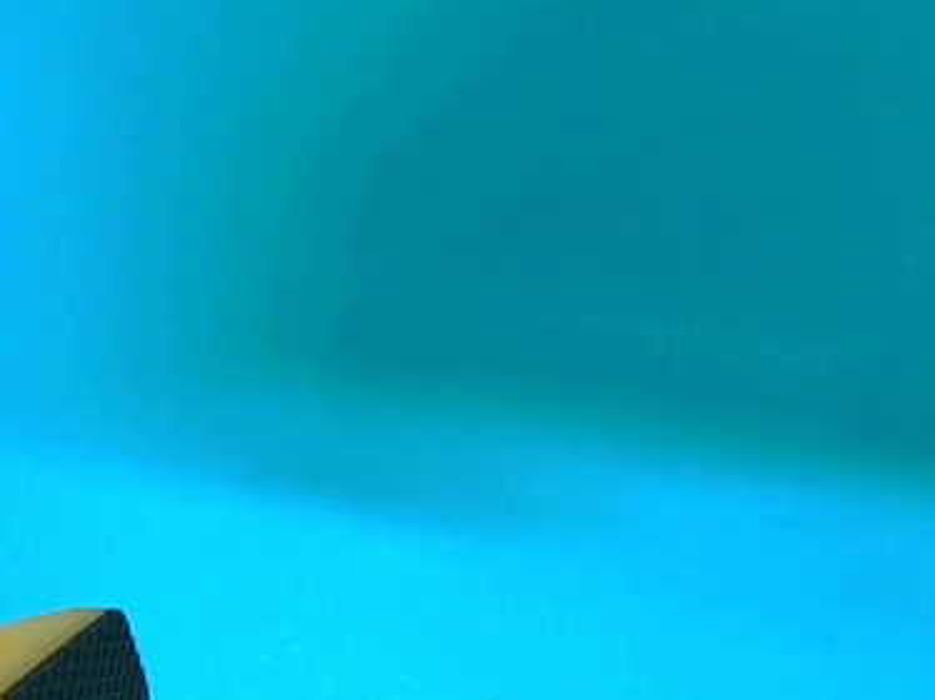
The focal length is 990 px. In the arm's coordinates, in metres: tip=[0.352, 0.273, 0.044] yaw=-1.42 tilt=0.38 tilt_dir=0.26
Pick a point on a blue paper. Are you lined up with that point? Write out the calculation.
Blue paper: at (603, 336)
Going straight down, the gripper lands at: (616, 534)
Gap right in the image ≈ -0.001 m
Gap up in the image ≈ 0.026 m
Image right, in the arm's axes = (cos(yaw), sin(yaw)) = (cos(-1.42), sin(-1.42)) = (0.150, -0.989)
Image up, in the arm's axes = (-sin(yaw), cos(yaw)) = (0.989, 0.150)
Move = gap right · image right + gap up · image up = -0.001 · (0.150, -0.989) + 0.026 · (0.989, 0.150) = (0.026, 0.005) m
Target = tip + move = (0.352, 0.273) + (0.026, 0.005) = (0.378, 0.278) m
Distance to move = √(0.026² + 0.005²) = 0.026 m
Lined up (within 0.02 m)? 0.026 ≥ 0.02, so no
